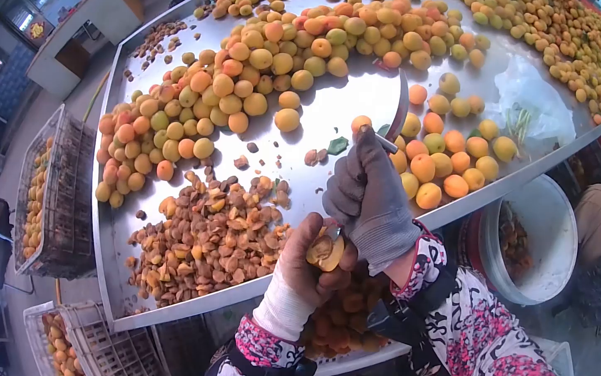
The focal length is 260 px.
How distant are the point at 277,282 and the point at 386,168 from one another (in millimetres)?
164

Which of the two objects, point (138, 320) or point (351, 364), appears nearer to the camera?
point (138, 320)

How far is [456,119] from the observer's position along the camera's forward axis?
0.445 meters

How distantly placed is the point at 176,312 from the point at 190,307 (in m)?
0.034

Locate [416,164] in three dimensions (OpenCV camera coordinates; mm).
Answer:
(182, -40, 373)

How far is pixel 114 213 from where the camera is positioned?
52.8cm

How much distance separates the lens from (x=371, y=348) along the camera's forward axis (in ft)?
1.572

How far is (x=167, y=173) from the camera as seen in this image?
0.488 m

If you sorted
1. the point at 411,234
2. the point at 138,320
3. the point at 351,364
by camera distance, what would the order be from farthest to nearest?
the point at 351,364
the point at 138,320
the point at 411,234

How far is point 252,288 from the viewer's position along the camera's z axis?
370 mm

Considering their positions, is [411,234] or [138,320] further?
[138,320]

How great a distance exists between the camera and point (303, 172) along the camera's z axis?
456 mm

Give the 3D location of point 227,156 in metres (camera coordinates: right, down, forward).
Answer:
(-0.151, -0.067, 0.512)

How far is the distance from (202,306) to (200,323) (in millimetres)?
515

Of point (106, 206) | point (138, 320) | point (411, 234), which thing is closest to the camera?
point (411, 234)

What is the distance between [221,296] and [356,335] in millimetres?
329

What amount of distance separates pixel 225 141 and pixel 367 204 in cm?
39.3

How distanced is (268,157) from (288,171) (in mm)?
51

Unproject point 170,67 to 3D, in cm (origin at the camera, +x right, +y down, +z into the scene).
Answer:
(-40.6, -38.7, 66.5)

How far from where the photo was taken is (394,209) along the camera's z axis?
0.219 m

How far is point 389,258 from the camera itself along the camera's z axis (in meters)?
0.232

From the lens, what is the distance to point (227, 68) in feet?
1.447
